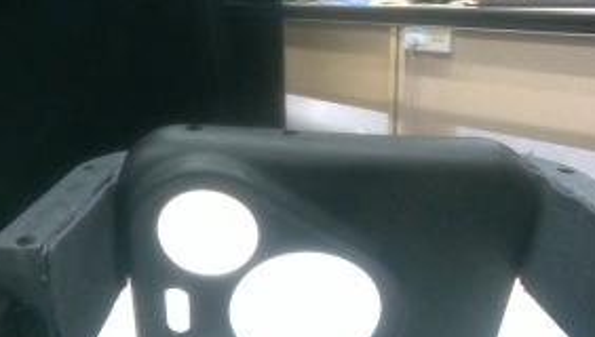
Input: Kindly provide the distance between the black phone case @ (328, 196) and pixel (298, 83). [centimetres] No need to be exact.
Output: about 198 cm
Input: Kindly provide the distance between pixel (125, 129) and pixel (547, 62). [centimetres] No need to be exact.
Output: about 133 cm
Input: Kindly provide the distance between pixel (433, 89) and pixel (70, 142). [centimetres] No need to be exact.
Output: about 122 cm
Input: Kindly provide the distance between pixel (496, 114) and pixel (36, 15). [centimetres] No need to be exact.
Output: about 144 cm
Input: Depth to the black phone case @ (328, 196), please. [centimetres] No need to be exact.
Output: about 8 cm
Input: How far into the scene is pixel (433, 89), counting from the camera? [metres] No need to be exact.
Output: about 1.66 m
